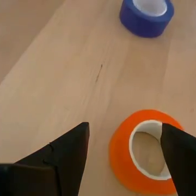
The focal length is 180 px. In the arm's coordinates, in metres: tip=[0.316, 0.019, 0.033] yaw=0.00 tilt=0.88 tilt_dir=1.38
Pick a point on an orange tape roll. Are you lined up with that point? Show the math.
Orange tape roll: pixel (145, 151)
Spot straight below the gripper: (109, 146)
Offset right in the picture: about 0.032 m
Offset up in the picture: about -0.002 m
Picture right, in the arm's axes = (cos(yaw), sin(yaw)) = (cos(0.00), sin(0.00)) = (1.000, 0.000)
Picture up, in the arm's axes = (-sin(yaw), cos(yaw)) = (0.000, 1.000)
Move = offset right * picture right + offset up * picture up = 0.032 * (1.000, 0.000) + (-0.002) * (0.000, 1.000) = (0.032, -0.002) m
New position = tip + move = (0.316, 0.019) + (0.032, -0.002) = (0.348, 0.017) m
Distance to move = sqrt(0.032^2 + (-0.002)^2) = 0.032 m
Lined up (within 0.02 m)? 0.032 >= 0.02, so no
